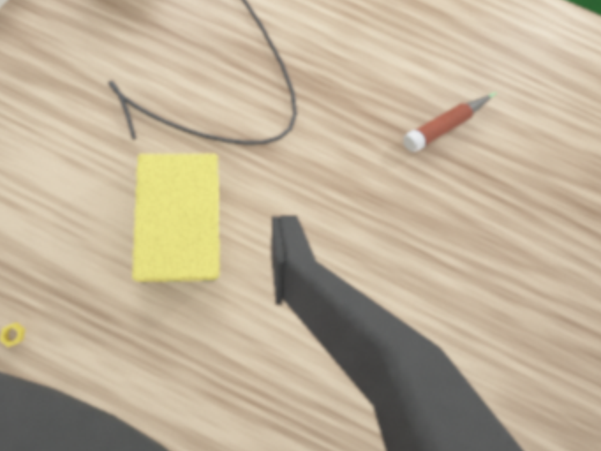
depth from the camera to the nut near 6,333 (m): 0.264
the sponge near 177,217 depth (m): 0.278
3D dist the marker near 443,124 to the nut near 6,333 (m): 0.355
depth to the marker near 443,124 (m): 0.351
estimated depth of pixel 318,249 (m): 0.327
